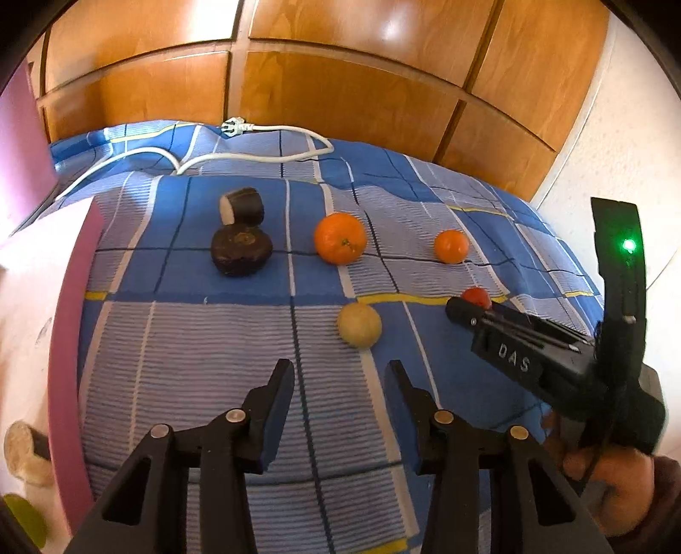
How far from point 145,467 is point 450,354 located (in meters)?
0.180

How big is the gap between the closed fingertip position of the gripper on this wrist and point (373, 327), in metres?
0.033

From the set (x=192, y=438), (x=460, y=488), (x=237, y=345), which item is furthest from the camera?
(x=237, y=345)

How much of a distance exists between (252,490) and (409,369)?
0.112 metres

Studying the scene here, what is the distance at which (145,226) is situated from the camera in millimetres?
175

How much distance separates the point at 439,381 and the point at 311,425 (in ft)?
0.275

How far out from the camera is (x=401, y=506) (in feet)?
0.318

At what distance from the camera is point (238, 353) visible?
0.135 m

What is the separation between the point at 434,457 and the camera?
0.061 meters

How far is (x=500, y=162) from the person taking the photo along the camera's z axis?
1.511ft

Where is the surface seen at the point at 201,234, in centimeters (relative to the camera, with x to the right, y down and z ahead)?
(-10.9, -5.0, 18.5)

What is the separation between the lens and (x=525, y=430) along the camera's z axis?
0.060m

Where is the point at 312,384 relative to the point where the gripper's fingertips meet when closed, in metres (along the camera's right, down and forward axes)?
(-0.013, 0.012, 0.004)

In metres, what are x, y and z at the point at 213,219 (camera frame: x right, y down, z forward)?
(-0.105, -0.065, 0.196)

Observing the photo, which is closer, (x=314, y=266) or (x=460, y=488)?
(x=460, y=488)

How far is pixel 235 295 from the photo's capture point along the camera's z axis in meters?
0.159

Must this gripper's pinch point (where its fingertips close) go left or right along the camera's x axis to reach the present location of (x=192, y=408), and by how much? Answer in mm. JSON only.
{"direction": "left", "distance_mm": 72}

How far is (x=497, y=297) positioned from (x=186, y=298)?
0.264 metres

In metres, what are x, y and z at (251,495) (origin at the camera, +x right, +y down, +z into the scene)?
(-0.039, 0.090, 0.088)

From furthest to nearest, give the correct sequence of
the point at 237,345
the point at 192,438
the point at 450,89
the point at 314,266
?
1. the point at 450,89
2. the point at 314,266
3. the point at 237,345
4. the point at 192,438

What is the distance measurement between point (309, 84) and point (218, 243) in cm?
31.7

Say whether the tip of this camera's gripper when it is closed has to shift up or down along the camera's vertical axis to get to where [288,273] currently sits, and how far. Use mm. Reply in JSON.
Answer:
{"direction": "up", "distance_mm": 51}

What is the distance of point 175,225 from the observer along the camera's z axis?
18.5cm

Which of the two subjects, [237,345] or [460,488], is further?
[237,345]

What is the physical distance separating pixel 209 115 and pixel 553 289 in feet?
1.861

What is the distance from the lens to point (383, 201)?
0.272 meters

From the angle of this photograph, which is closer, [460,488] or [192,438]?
[460,488]
